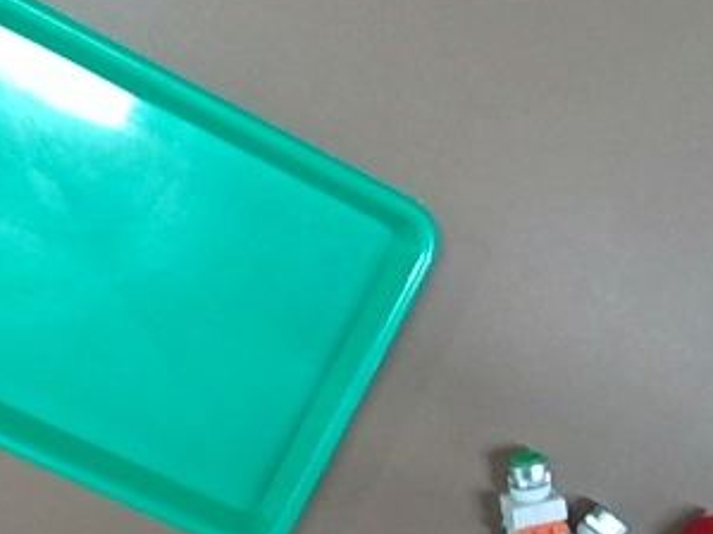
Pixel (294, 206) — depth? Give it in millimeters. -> ~592 millimeters
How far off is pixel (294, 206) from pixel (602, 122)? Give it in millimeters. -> ~209 millimeters
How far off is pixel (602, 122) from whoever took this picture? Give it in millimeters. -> ~618 millimeters
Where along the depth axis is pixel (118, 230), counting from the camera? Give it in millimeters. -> ~576 millimeters
